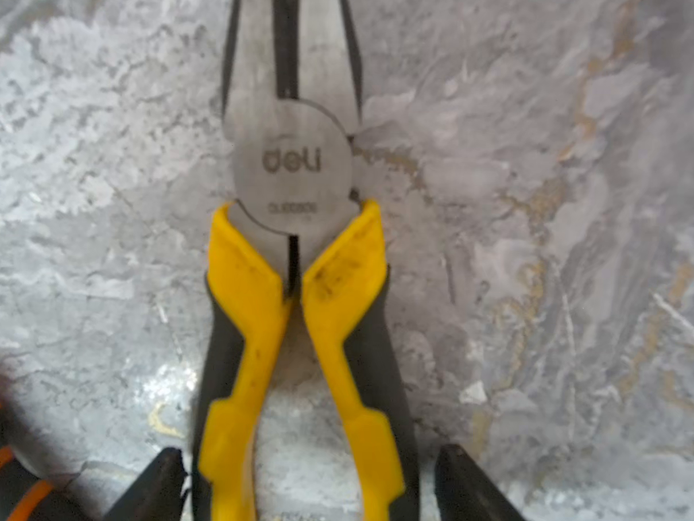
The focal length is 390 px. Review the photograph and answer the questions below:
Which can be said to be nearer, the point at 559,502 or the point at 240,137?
the point at 240,137

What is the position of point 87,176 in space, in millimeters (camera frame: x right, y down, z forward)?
(-60, -18, 83)

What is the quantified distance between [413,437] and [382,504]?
0.54 inches

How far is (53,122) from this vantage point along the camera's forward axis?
0.080 meters

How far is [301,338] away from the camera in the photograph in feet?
0.306

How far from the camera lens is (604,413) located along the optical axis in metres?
0.099

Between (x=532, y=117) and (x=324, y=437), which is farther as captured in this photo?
(x=324, y=437)

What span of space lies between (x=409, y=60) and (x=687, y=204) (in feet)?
0.210

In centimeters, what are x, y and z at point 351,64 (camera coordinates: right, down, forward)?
(0.0, -3.2, 6.7)

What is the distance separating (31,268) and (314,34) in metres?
0.085

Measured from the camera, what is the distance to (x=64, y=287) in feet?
0.297

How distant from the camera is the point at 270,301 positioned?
73mm

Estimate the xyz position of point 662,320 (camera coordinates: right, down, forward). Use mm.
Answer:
(70, 12, 93)

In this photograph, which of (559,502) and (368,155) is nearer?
(368,155)

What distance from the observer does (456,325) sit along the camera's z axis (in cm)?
9.3

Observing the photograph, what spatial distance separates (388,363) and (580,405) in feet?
0.173

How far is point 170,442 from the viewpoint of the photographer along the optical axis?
103mm

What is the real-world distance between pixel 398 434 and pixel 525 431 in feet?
0.131

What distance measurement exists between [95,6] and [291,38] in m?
0.045

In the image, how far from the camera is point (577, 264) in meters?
0.089

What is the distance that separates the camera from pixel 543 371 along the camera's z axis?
9.6 centimetres
